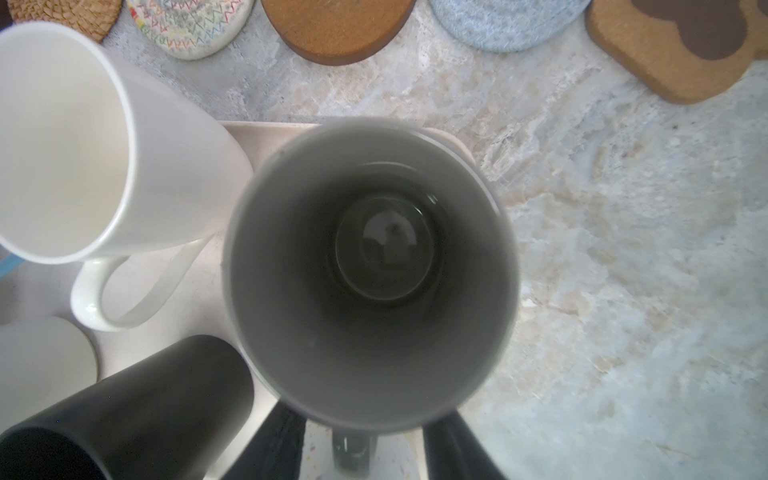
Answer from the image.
[request] Determine if the end effector, advanced 20 centimetres along its pointing direction, would still be short of the brown paw-shaped coaster located at (638, 32).
[reply] nope
[request] Gripper needs to face the brown paw-shaped coaster located at (638, 32). What's the shift across and up/down? No need to be exact.
[reply] Move the gripper 16 centimetres right and 12 centimetres up.
